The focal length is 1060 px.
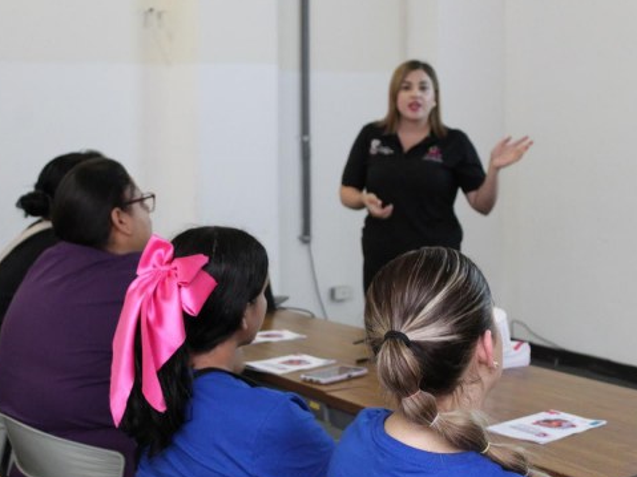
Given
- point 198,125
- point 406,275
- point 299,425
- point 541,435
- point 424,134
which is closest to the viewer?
point 406,275

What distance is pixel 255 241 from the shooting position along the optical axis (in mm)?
2146

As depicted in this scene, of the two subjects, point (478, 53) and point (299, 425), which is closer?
point (299, 425)

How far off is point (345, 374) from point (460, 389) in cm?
137

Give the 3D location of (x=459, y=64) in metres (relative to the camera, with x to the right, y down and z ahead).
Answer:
(0.81, -1.01, 6.14)

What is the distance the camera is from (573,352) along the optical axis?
6.07 meters

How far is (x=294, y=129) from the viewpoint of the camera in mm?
5923

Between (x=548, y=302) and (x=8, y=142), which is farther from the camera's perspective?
(x=548, y=302)

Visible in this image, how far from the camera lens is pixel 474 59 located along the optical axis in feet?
20.3

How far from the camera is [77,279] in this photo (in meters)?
2.72

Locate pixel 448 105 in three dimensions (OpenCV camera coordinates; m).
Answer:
(0.76, -0.77, 6.17)

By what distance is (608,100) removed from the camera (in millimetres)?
5699

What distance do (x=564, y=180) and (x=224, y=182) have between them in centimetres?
195

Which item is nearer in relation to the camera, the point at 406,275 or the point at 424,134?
the point at 406,275

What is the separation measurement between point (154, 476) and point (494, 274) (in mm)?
4595

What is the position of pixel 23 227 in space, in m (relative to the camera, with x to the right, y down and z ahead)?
(-1.45, -0.05, 5.18)

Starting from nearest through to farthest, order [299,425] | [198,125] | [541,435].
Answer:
[299,425] → [541,435] → [198,125]

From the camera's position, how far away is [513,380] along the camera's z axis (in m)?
2.92

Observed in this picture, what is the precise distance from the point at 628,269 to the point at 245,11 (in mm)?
2433

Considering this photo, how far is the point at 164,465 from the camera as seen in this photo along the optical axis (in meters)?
2.05

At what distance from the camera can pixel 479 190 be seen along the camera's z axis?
4.41 metres

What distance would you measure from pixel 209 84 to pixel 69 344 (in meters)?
2.86

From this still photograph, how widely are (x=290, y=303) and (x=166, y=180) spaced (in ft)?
3.37
